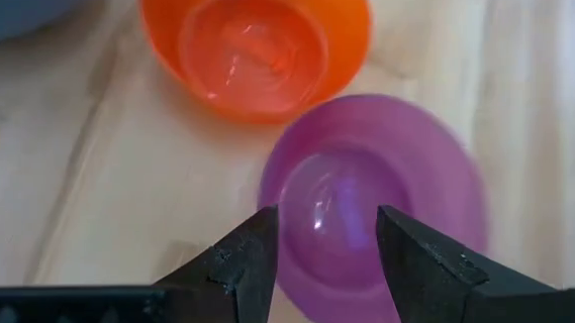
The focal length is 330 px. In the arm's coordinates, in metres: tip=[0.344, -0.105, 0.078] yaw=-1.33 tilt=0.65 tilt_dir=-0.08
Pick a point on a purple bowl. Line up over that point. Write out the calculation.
Purple bowl: pixel (378, 195)
Where the gripper would land: (289, 230)
Error right in the image: about 0.053 m
Error up in the image: about 0.021 m
Image right, in the arm's axes = (cos(yaw), sin(yaw)) = (cos(-1.33), sin(-1.33)) = (0.238, -0.971)
Image up, in the arm's axes = (-sin(yaw), cos(yaw)) = (0.971, 0.238)
Move = error right * image right + error up * image up = 0.053 * (0.238, -0.971) + 0.021 * (0.971, 0.238) = (0.033, -0.046) m
Goal = tip + move = (0.344, -0.105) + (0.033, -0.046) = (0.377, -0.151) m
Length of the move = sqrt(0.033^2 + (-0.046)^2) = 0.057 m
Lined up before the move (within 0.02 m)? 0.057 >= 0.02, so no
